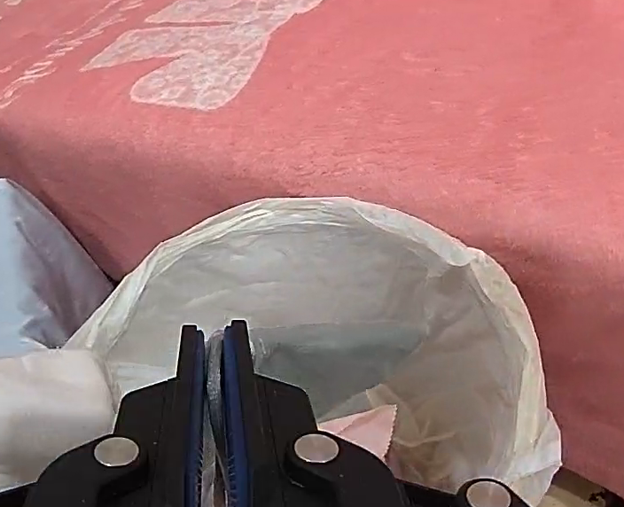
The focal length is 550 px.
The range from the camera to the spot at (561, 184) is 10 in.
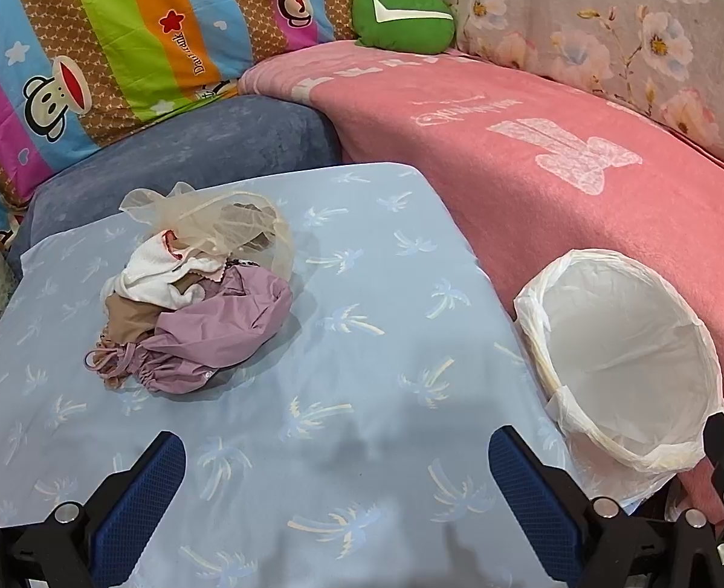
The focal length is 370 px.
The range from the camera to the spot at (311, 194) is 19 in.
